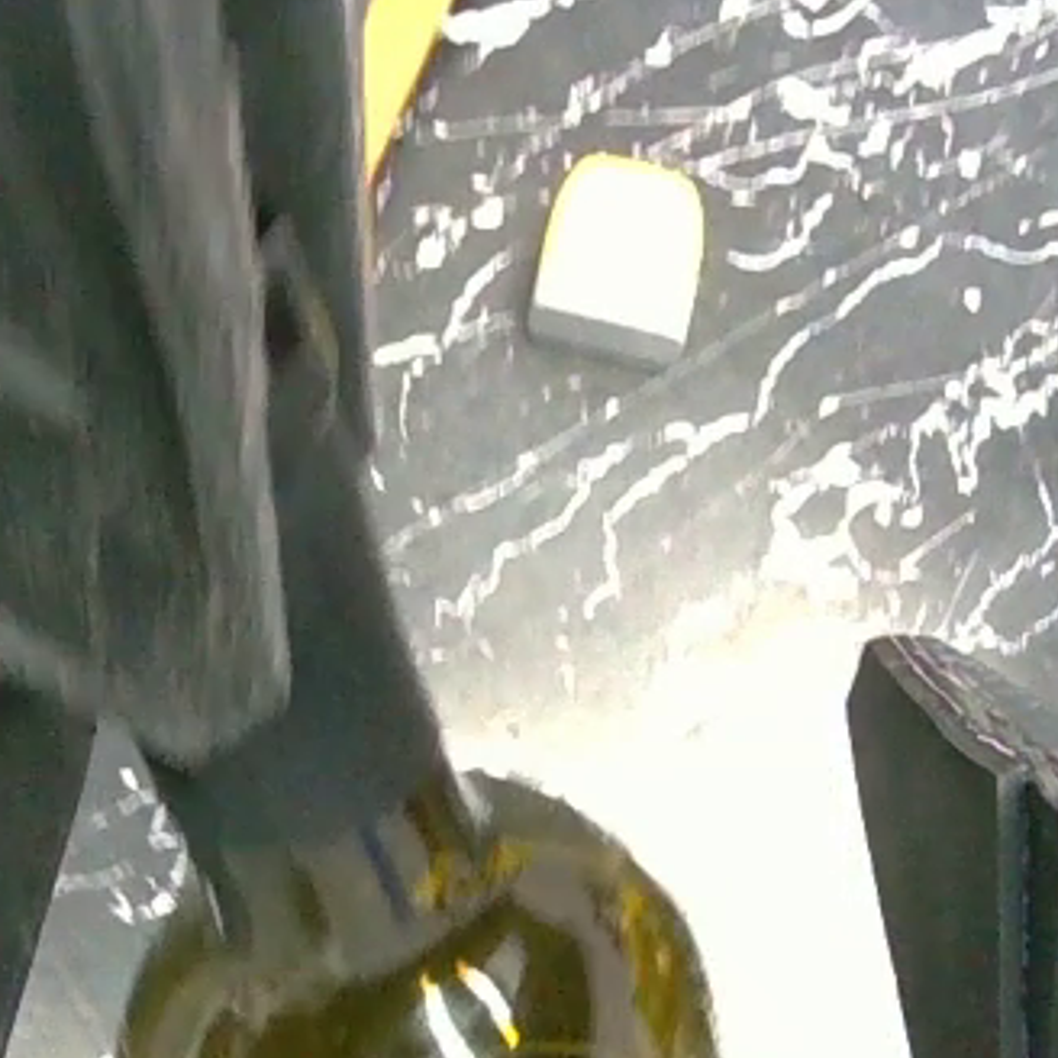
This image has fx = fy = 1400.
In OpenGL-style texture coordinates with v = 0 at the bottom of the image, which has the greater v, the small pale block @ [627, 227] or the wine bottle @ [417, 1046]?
The small pale block

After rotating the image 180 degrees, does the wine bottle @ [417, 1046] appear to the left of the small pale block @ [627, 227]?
No

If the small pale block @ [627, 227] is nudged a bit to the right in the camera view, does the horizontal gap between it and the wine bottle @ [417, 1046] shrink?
No

